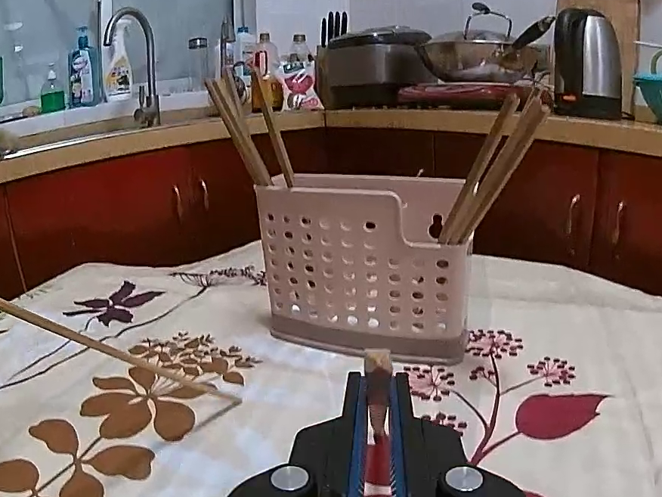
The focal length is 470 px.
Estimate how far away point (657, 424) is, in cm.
29.0
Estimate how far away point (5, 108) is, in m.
1.071
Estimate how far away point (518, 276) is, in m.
0.602
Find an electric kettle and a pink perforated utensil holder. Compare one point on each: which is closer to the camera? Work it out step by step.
Electric kettle: pixel (586, 48), depth ≈ 75.9 cm
Pink perforated utensil holder: pixel (359, 271), depth ≈ 37.8 cm
Depths: 37.8 < 75.9
Closer to the camera: pink perforated utensil holder
